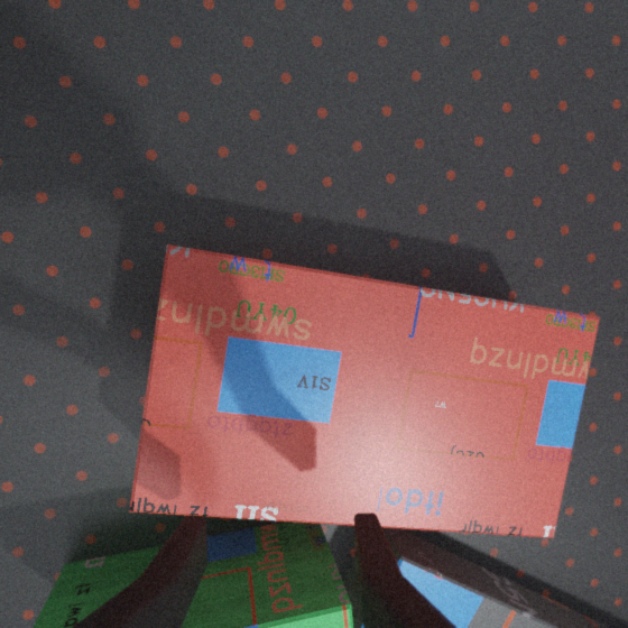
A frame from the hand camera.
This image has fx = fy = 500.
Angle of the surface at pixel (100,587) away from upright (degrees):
0
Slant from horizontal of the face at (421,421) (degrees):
0
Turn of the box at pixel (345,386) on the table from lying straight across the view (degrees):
10
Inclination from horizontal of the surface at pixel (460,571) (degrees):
90
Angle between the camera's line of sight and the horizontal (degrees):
77
